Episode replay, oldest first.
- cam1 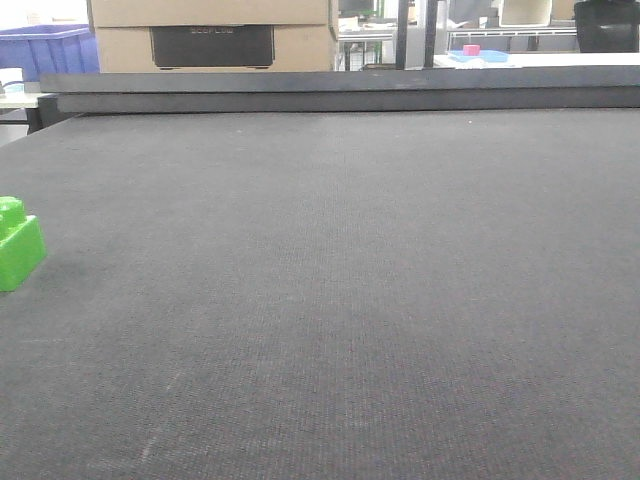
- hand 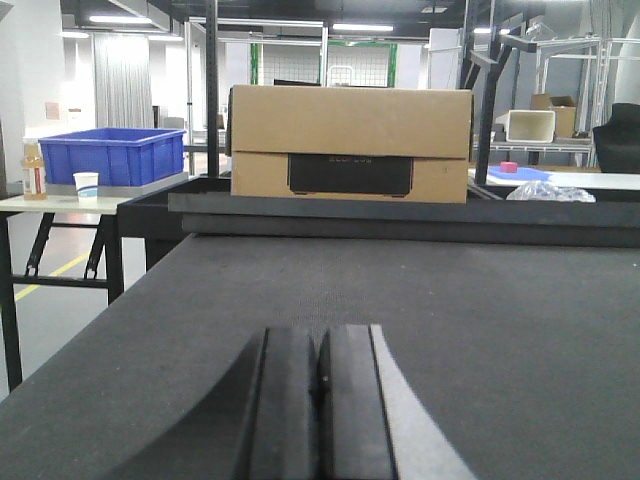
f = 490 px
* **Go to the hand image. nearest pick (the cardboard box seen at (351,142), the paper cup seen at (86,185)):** The cardboard box.
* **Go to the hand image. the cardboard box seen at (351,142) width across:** 0.21 m.
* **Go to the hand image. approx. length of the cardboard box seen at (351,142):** 0.46 m.
